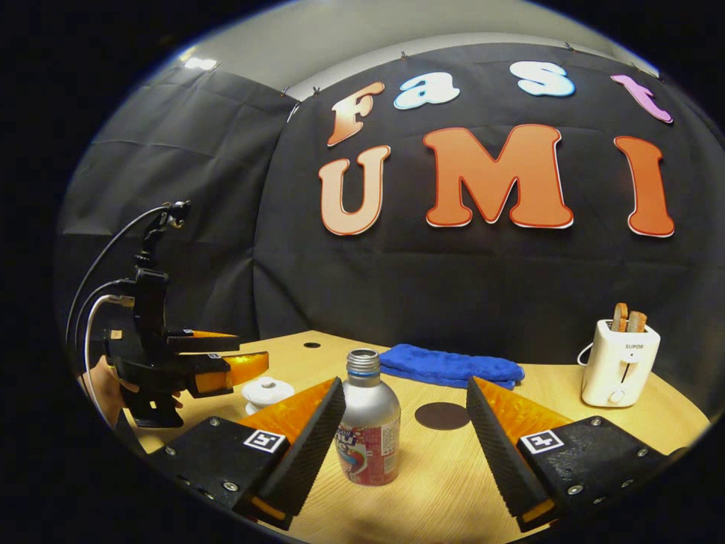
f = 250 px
Query: How far away from the viewer does the dark round coaster at [442, 415] sit? Roughly is fine. Say it as you would aloud.
Result: Three hundred thirty-three millimetres
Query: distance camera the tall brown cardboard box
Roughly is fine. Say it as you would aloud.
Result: Tall brown cardboard box not found
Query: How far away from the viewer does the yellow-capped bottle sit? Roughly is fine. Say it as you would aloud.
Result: Yellow-capped bottle not found
Query: the depth at the folded blue cloth? Roughly is fine. Say it as you would aloud.
Result: Five hundred two millimetres
